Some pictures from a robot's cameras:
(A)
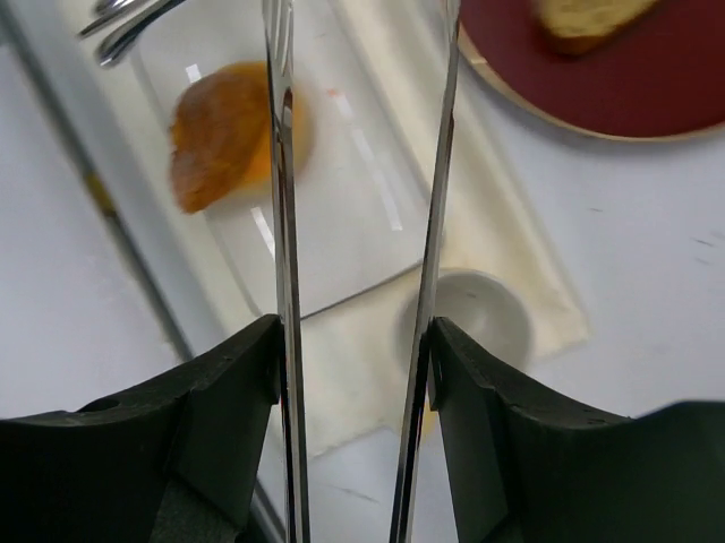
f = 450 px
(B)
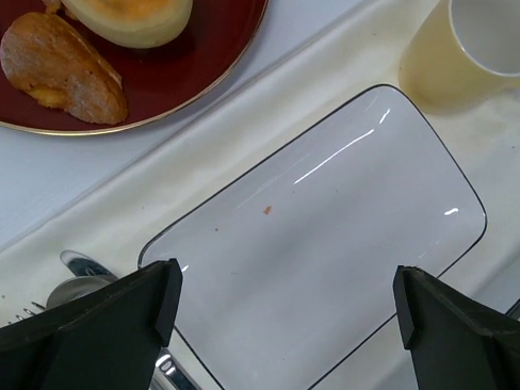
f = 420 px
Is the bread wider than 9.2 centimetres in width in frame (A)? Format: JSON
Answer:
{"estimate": false}
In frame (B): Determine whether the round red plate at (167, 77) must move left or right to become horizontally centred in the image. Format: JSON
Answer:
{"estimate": "right"}
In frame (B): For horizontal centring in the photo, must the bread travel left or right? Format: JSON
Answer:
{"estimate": "right"}
